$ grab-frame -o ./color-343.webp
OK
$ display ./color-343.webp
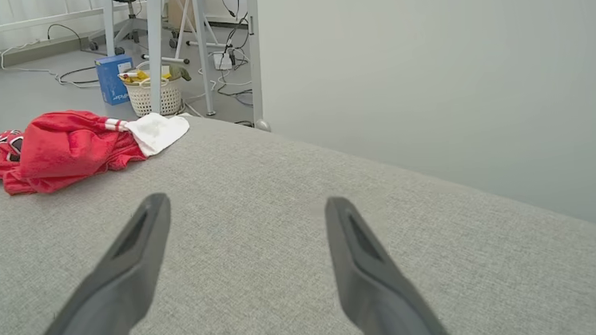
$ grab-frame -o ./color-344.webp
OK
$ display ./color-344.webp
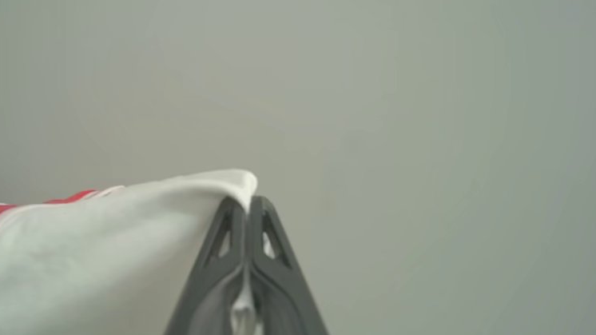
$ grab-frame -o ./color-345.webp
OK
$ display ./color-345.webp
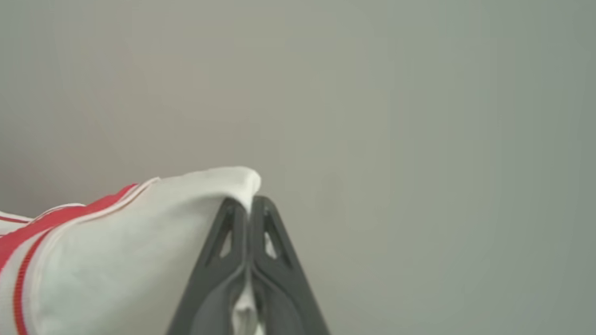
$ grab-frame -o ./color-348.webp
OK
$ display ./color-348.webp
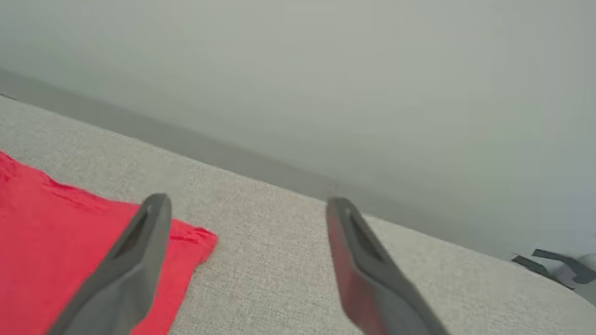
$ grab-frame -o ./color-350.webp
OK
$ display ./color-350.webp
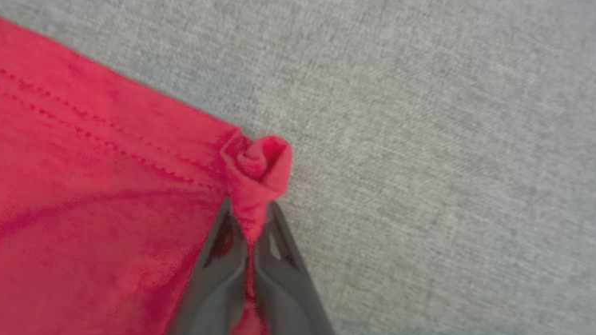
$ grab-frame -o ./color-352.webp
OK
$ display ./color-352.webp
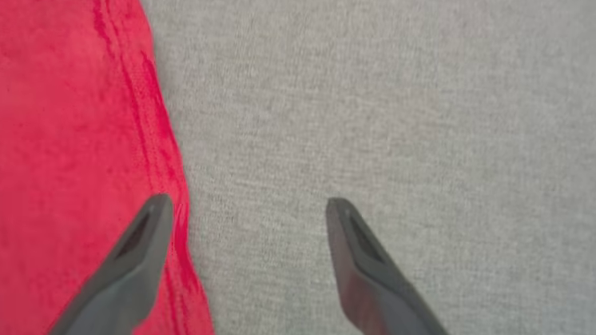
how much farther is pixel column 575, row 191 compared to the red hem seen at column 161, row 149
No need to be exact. Approximately 27mm.
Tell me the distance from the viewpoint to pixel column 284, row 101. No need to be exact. Approximately 195mm.
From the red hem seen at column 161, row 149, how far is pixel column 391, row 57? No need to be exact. Approximately 126mm.
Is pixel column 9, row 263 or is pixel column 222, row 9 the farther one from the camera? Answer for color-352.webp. Pixel column 222, row 9.
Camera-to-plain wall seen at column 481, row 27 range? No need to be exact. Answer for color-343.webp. Approximately 534mm.
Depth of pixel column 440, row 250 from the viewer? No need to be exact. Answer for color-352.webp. Approximately 185mm.
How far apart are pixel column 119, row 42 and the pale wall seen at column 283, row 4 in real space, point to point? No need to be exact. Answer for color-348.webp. Approximately 251mm.
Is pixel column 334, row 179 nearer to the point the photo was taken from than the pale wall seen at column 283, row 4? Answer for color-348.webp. No.
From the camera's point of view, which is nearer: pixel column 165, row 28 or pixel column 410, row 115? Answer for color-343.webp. Pixel column 410, row 115.
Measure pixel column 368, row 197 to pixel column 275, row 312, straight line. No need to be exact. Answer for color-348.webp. Approximately 351mm.
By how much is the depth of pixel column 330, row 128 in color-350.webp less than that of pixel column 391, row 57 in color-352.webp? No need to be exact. 92mm.
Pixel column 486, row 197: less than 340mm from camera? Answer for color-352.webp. Yes.
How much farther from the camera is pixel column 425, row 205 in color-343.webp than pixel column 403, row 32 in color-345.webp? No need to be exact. 65mm.
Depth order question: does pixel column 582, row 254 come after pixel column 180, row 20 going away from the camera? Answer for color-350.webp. Yes.
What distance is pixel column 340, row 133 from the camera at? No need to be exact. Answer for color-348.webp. Approximately 541mm.
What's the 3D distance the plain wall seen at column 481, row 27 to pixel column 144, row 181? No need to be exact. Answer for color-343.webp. Approximately 456mm.
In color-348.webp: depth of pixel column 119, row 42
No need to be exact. Approximately 515mm.
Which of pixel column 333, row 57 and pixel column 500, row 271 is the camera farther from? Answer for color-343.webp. Pixel column 333, row 57.
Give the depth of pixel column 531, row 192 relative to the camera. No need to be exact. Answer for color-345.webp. Approximately 308mm.
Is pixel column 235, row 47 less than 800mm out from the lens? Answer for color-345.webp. Yes.
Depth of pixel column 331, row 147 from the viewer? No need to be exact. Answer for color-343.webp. Approximately 763mm.
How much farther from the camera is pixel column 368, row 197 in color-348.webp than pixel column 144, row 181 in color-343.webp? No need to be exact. 240mm.
